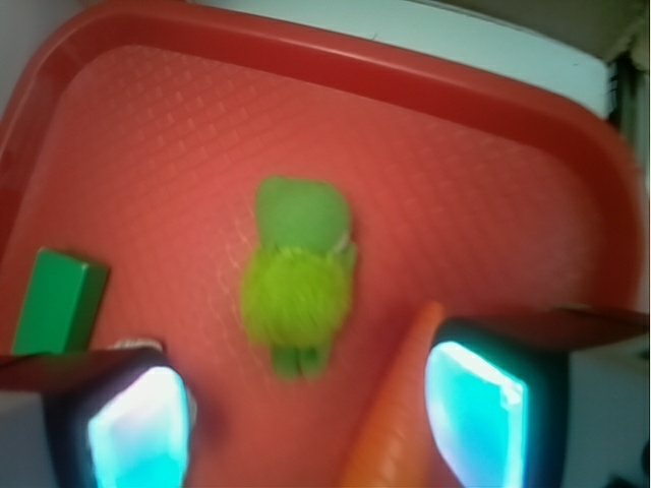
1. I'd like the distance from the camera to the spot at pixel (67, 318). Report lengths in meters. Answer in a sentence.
The estimated depth of the spot at pixel (67, 318) from the camera is 0.139 m.
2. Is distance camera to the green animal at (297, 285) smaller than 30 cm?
yes
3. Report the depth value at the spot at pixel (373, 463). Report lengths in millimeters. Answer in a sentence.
Relative to the camera, the spot at pixel (373, 463) sits at a depth of 117 mm.
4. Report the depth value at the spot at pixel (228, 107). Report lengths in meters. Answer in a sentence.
Seen from the camera, the spot at pixel (228, 107) lies at a depth of 0.154 m.
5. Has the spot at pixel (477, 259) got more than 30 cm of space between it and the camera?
no
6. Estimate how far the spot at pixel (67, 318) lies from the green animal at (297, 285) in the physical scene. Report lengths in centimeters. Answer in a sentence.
As the crow flies, the green animal at (297, 285) to the spot at pixel (67, 318) is 10.5 cm.
